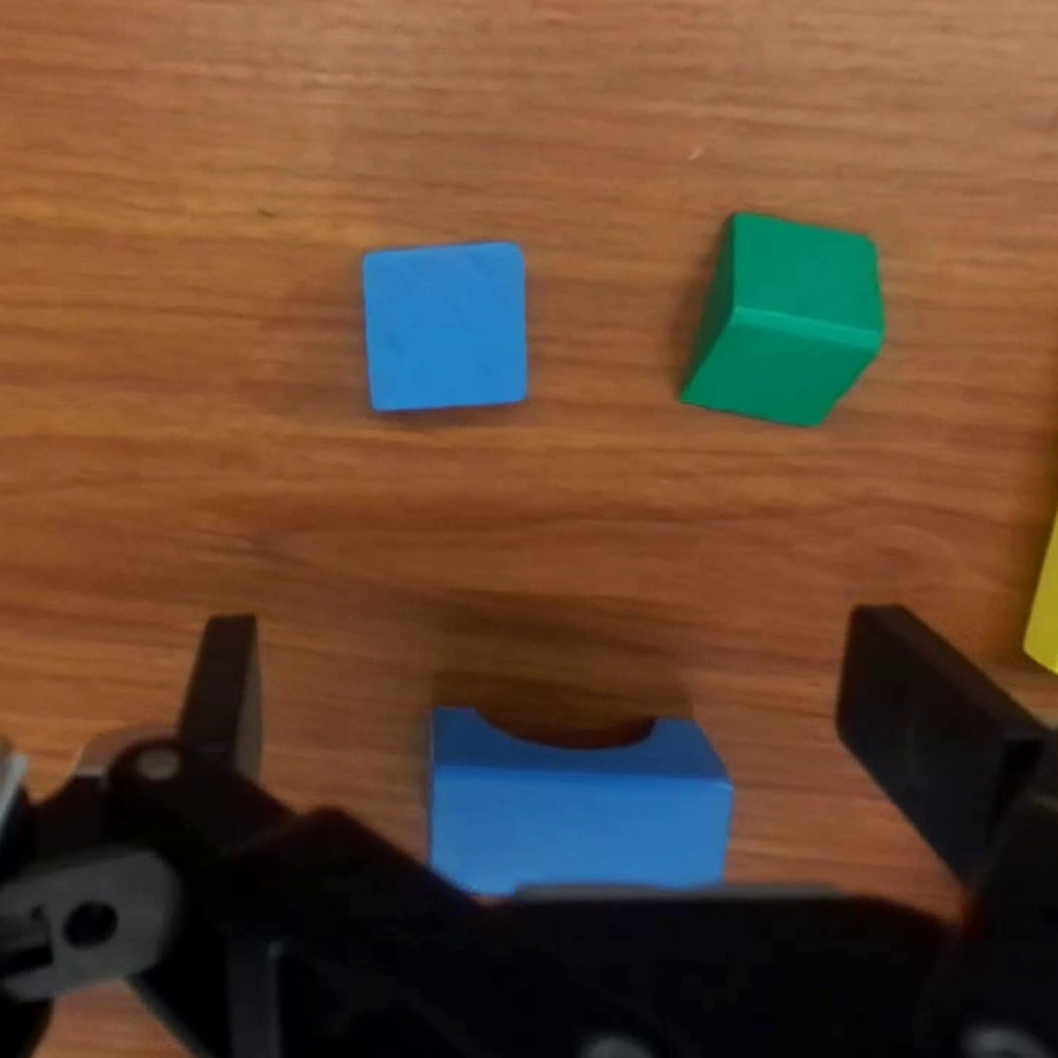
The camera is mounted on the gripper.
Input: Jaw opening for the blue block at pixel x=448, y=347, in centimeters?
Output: Maybe 2.9 cm.
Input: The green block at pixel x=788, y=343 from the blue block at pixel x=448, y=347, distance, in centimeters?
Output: 6.6 cm or so.
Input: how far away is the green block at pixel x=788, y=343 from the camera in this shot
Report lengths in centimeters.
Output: The green block at pixel x=788, y=343 sits about 20.7 cm away.
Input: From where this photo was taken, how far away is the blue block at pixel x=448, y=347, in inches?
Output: The blue block at pixel x=448, y=347 sits about 7.8 in away.
